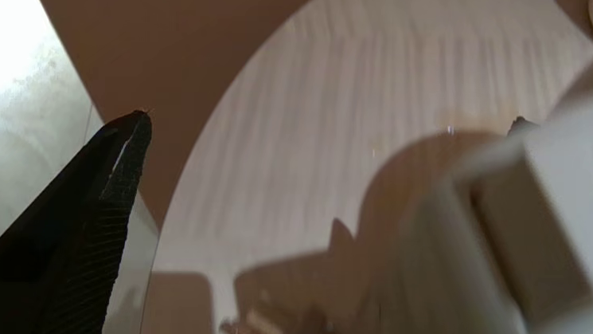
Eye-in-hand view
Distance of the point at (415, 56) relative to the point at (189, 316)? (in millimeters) 193 millimeters
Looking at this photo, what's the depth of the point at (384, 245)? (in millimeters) 258 millimeters
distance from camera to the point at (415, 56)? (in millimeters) 308 millimeters
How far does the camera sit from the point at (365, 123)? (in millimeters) 287 millimeters
